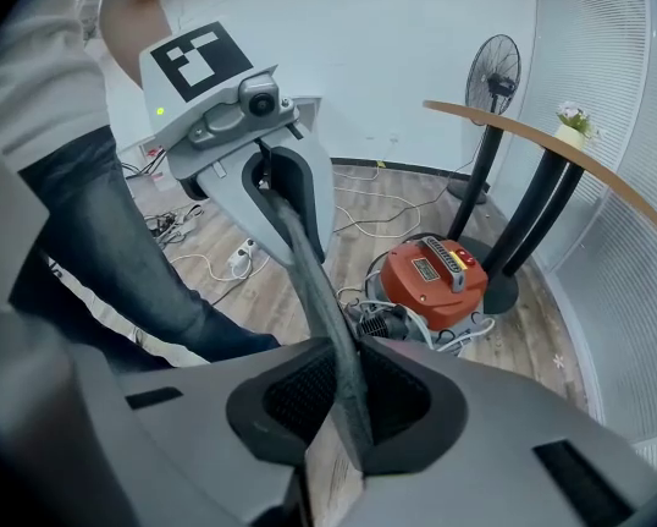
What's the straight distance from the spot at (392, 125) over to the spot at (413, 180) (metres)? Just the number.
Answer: 0.61
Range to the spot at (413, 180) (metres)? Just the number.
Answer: 1.62
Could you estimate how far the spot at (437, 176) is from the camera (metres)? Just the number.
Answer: 1.69
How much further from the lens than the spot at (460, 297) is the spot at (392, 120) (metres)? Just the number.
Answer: 1.12
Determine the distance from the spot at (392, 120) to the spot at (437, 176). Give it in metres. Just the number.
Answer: 0.79
